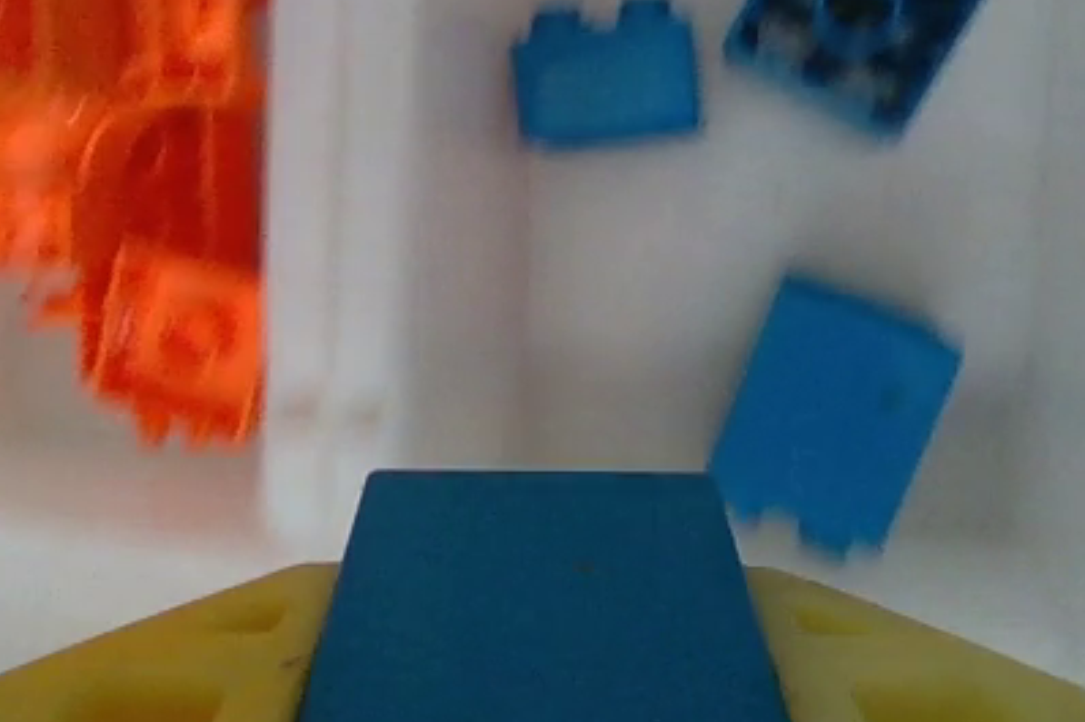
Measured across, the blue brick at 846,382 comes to 31 millimetres.
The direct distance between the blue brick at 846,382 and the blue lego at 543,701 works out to 122 millimetres.
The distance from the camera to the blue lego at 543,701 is 68 millimetres.
